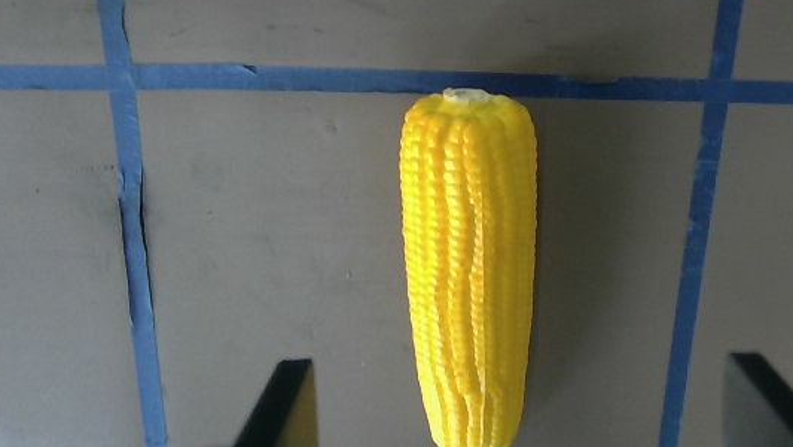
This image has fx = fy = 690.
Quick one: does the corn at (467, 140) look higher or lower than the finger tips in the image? higher
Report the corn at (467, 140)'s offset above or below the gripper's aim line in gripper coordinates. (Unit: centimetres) up 4.4cm
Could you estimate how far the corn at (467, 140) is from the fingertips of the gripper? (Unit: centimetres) 9.5cm
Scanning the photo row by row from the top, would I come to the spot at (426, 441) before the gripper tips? no
